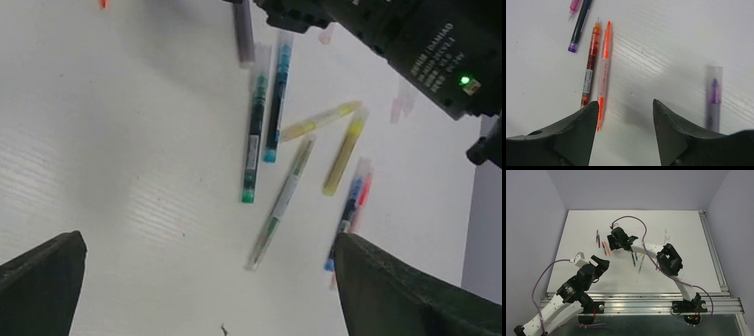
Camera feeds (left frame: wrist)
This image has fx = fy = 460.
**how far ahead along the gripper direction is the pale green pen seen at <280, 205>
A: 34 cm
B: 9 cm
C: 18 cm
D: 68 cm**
C

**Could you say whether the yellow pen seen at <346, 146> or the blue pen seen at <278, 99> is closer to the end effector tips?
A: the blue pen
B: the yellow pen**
A

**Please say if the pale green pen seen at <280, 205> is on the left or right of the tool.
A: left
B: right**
B

